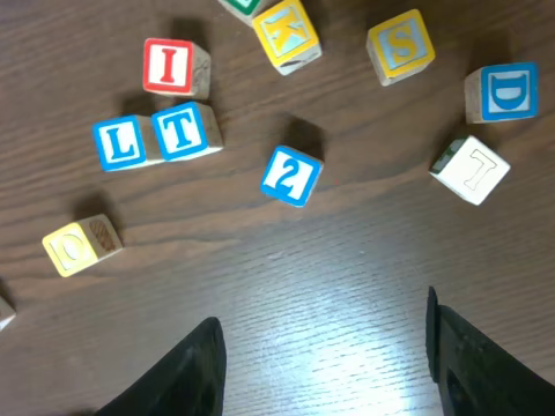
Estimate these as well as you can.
**Question:** In this photo, which edge of the yellow-faced cube at (83, 243) faces toward the picture cube at (287, 34): right or left?
**Answer:** right

**Question:** To centre the red-faced cube at (176, 61) in the next shot, should the wrist yaw left or right?
**Answer:** left

**Question:** To centre the yellow-faced cube at (83, 243) in a zoomed-in view, which direction should the image itself be dragged, left or right?
**Answer:** right

**Question:** Knock the picture cube at (287, 34) into the red-faced cube at (176, 61): which way does the red-faced cube at (176, 61) go on camera, right or left?
**Answer:** left

